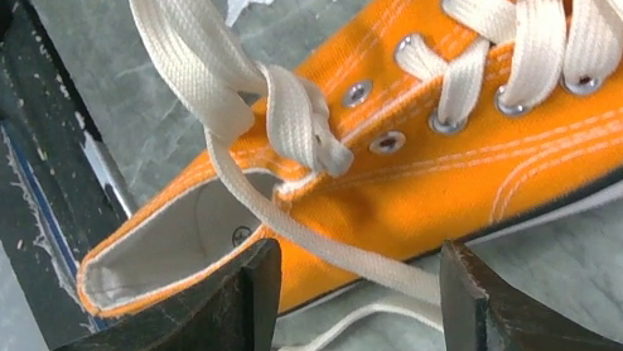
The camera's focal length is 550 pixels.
**Question:** Follow the gripper's pointing line: does it get within 1.4 cm of the lowest eyelet at [387, 143]? Return a boolean.
**Answer:** False

**Question:** Follow the gripper's pointing line: does it get within 3 cm of the shoe at [617, 23]? Return a boolean.
**Answer:** False

**Question:** What advance is still needed to bring the fingertips level with the shoe at [617, 23] in centimetres?
**Answer:** About 1.6 cm.

